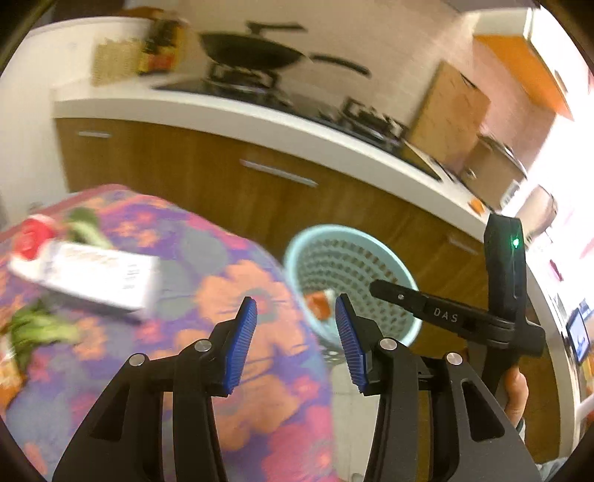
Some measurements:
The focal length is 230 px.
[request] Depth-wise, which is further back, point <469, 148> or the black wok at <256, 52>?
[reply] Point <469, 148>.
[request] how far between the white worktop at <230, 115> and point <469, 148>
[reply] 103.9 centimetres.
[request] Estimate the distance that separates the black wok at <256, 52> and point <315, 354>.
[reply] 63.2 centimetres.
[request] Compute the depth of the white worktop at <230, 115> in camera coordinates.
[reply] 33.0 centimetres.
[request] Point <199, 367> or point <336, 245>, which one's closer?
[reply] Point <199, 367>.
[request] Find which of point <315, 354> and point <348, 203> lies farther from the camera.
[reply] Point <348, 203>.
